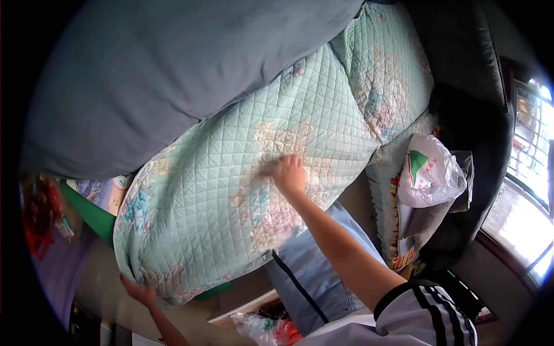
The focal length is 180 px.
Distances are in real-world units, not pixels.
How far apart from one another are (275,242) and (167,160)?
1.291 ft

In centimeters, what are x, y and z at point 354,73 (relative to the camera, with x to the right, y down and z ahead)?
(23.0, -38.2, 53.3)

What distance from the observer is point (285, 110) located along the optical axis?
467 millimetres

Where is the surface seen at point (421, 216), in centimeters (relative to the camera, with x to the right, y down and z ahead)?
(84.0, 24.1, 90.5)

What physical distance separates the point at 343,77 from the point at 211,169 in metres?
0.51

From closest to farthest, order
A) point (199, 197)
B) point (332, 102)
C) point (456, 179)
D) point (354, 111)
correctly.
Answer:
point (199, 197) → point (332, 102) → point (354, 111) → point (456, 179)

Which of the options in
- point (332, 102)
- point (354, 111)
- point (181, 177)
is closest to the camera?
point (181, 177)

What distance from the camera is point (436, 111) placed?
2.595 feet

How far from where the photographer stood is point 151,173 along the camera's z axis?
0.34m

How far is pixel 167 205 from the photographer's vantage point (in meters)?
0.36

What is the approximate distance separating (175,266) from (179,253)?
49mm

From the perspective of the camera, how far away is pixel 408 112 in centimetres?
67.5

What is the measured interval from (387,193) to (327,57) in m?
0.76

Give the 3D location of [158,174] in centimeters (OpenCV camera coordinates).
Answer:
(-33.6, -1.0, 35.8)

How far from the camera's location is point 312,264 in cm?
51.1

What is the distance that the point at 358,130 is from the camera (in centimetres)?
60.4

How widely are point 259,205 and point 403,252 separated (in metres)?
1.56

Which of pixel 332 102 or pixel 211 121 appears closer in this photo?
pixel 211 121

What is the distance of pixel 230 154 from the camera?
1.390ft

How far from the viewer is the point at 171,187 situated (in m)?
0.38

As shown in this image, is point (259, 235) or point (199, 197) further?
point (259, 235)

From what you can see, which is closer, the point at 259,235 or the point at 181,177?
the point at 181,177

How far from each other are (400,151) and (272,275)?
79.4 centimetres
